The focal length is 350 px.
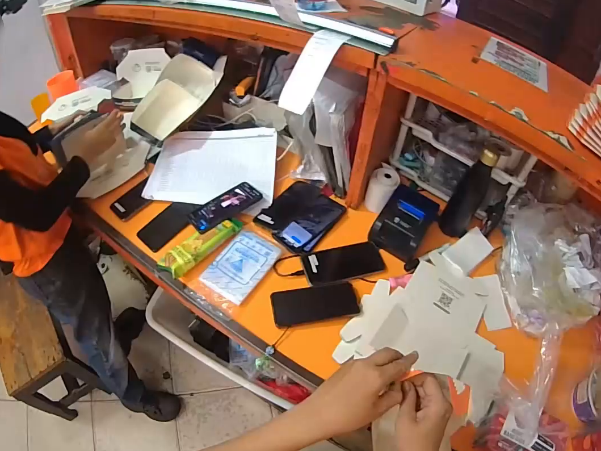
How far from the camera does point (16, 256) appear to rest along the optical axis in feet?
1.95

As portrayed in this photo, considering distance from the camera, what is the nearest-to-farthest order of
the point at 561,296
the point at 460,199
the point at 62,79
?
the point at 561,296 → the point at 460,199 → the point at 62,79

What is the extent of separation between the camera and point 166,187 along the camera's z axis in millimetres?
791

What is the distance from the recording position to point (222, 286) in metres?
0.65

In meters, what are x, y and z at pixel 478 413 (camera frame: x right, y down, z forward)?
(0.319, 0.328, 0.497)

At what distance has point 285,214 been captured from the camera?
2.536 feet

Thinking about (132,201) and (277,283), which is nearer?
(277,283)

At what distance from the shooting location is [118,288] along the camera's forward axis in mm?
1460

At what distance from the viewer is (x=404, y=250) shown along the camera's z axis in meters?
0.73

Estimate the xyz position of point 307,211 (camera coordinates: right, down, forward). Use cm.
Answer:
(1.6, -3.1, 78.6)

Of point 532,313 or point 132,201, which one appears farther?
point 132,201

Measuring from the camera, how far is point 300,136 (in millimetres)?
756

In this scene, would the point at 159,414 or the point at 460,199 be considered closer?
the point at 460,199

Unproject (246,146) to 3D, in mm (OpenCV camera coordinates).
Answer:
(-130, -193, 832)

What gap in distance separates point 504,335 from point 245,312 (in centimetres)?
53.5

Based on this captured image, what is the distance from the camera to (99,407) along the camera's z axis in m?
1.17

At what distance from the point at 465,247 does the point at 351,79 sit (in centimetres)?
45.8

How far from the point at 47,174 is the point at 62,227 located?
134mm

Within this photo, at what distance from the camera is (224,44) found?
97.5cm

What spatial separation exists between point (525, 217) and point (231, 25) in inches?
28.37

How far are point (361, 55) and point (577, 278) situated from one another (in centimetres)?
56.0

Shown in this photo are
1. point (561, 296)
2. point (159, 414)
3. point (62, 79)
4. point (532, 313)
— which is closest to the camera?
point (561, 296)

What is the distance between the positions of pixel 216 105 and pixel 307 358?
81.7 centimetres
